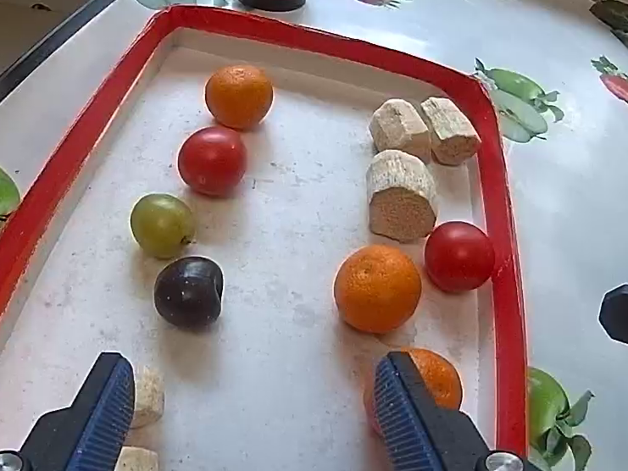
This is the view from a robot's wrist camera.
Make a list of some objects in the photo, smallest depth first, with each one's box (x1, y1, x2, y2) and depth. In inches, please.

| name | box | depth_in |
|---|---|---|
| beige corn cob piece | [130, 368, 164, 431] | 6.4 |
| orange fruit | [363, 347, 463, 436] | 6.6 |
| dark purple plum | [153, 256, 224, 330] | 7.4 |
| orange fruit | [334, 245, 422, 334] | 7.5 |
| green grape | [130, 194, 196, 260] | 8.2 |
| red tomato | [424, 222, 496, 292] | 8.3 |
| beige corn cob piece | [366, 150, 436, 241] | 8.7 |
| red tomato | [177, 126, 247, 197] | 9.0 |
| beige corn cob piece | [370, 99, 431, 162] | 10.1 |
| orange fruit | [204, 65, 274, 130] | 10.2 |
| beige corn cob piece | [421, 97, 481, 165] | 10.4 |

